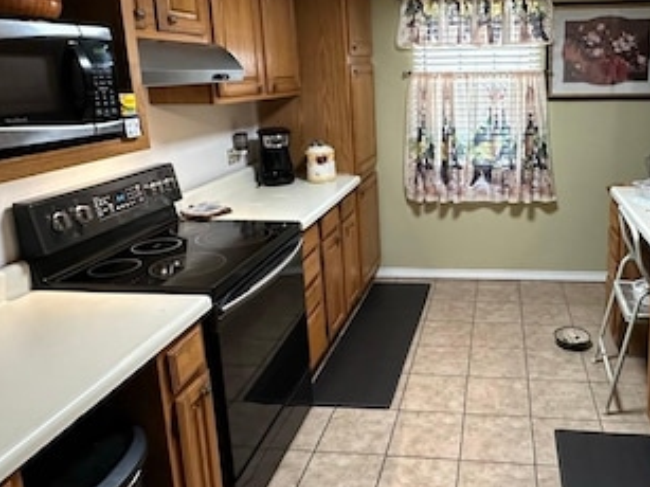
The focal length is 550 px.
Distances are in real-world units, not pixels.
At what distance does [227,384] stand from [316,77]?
2032 millimetres

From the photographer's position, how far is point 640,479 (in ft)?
6.47

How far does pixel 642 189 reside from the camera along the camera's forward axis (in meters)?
2.78

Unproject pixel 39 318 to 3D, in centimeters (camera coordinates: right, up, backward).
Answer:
(-76, -19, -174)

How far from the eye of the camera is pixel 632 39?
10.3 ft

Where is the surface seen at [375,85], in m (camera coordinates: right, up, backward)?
(0.39, 1.14, -3.79)

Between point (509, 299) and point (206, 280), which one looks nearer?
point (206, 280)

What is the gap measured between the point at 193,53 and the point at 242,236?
741 millimetres

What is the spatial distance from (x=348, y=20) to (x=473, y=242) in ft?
5.94

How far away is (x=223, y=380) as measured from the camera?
186 cm

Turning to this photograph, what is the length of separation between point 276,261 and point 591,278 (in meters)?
2.64

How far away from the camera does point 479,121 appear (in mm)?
3597

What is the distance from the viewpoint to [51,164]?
1.56 m

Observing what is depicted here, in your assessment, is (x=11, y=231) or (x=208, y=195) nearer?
(x=11, y=231)

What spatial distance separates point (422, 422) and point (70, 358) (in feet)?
5.09

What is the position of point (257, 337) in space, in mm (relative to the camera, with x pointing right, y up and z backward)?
(-210, -319, -2079)

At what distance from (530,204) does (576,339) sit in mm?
1140

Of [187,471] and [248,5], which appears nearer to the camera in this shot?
[187,471]

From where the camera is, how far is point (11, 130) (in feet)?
4.72

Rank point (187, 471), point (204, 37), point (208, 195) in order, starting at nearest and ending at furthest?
point (187, 471) → point (204, 37) → point (208, 195)

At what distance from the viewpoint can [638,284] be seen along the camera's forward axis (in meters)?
2.42

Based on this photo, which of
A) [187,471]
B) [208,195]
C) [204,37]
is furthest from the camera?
[208,195]

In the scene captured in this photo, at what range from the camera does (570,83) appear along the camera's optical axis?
3.34 metres
